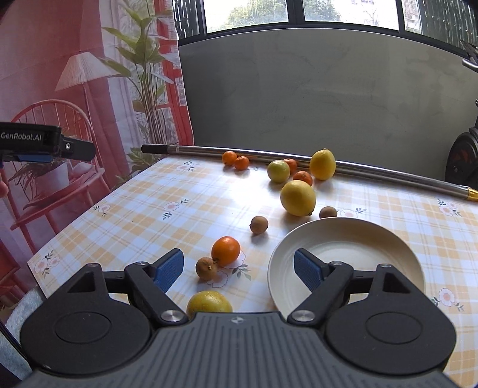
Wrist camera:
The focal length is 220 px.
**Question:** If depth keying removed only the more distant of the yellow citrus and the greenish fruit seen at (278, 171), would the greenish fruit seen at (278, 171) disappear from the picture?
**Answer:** yes

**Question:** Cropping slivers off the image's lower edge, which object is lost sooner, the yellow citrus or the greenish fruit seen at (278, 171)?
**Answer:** the yellow citrus

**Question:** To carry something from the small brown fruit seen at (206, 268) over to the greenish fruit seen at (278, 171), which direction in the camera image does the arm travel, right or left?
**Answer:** right

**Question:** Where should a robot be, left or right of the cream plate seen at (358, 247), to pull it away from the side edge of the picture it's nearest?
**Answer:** left

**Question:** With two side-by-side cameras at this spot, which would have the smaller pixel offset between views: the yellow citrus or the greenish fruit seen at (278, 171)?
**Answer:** the greenish fruit

